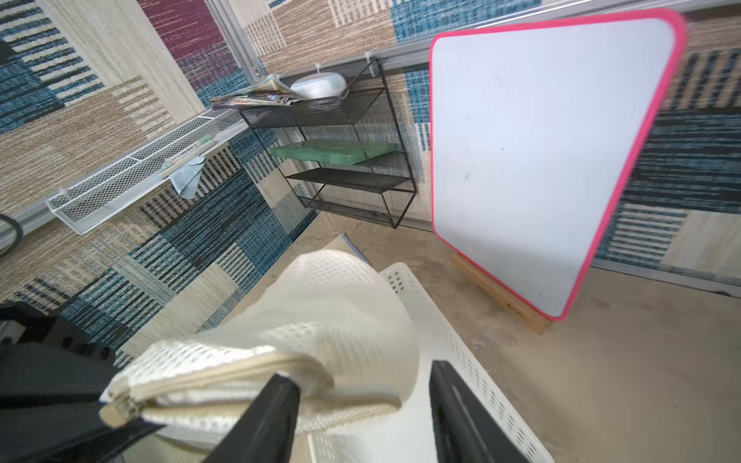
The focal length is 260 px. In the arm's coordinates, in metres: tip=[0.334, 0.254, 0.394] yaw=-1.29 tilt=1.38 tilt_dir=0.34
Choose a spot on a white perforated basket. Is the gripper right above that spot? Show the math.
White perforated basket: at (397, 438)
Where the gripper would land: (381, 399)
Offset right in the picture ≈ -0.068 m (as if seen from straight overhead; perspective puts the point's pixel right of the landing spot)
Offset up in the picture ≈ 0.087 m (as if seen from straight overhead; perspective puts the point's pixel below the landing spot)
Picture right, in the arm's axes = (cos(yaw), sin(yaw)) = (cos(-1.29), sin(-1.29)) = (0.277, -0.961)
Picture up, in the arm's axes = (-sin(yaw), cos(yaw)) = (0.961, 0.277)
Move = offset right × picture right + offset up × picture up = -0.068 × (0.277, -0.961) + 0.087 × (0.961, 0.277) = (0.065, 0.089) m
New position = tip + move = (0.334, 0.254) + (0.065, 0.089) = (0.399, 0.343) m
Distance to move = √(0.065² + 0.089²) = 0.110 m
Lined up (within 0.02 m)? 0.110 ≥ 0.02, so no
